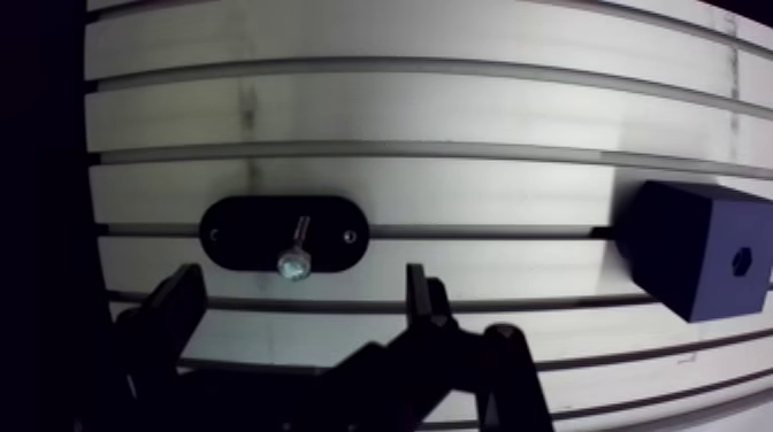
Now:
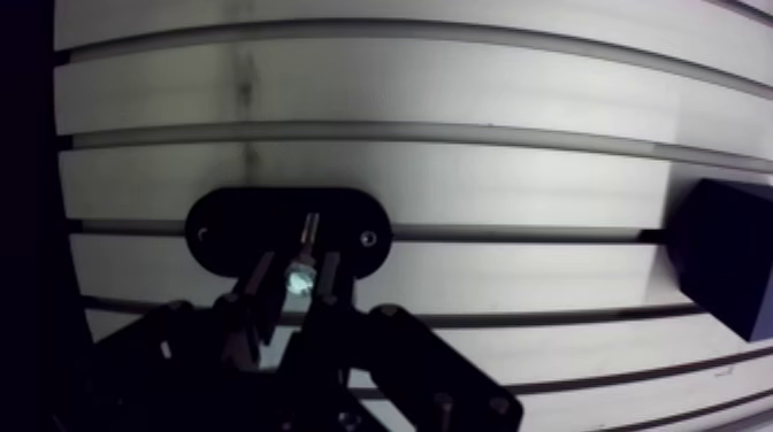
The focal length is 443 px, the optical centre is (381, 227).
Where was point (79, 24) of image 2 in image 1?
[106, 57]
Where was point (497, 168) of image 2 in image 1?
[459, 177]
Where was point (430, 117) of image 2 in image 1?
[401, 136]
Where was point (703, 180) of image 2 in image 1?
[647, 182]
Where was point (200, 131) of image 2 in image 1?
[212, 150]
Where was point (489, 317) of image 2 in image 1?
[458, 305]
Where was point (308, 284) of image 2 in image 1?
[299, 271]
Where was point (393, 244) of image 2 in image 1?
[371, 241]
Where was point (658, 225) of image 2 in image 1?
[607, 223]
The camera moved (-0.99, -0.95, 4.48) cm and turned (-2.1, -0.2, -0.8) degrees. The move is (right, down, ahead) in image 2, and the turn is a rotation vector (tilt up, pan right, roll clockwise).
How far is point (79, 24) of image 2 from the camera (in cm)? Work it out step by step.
In image 1: (106, 57)
Lens distortion: too large to triangulate
Depth ≈ 18.3 cm
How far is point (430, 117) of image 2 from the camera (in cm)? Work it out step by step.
In image 1: (401, 136)
Lens distortion: small
Corrected for the turn = (401, 136) rotated by (2.1, 0.2, 0.8) degrees = (404, 119)
Disparity in x = 404 - 430 = -26 px
Pixels from centre = 404 - 381 = 23 px
Depth = (focal length * move right - pixels from centre * move ahead) / disparity = (443 * (-0.99) - 23 * 4.48) / (-26) = (-438.57 - 103.04) / (-26) = -541.61 / (-26) = 20.8 cm
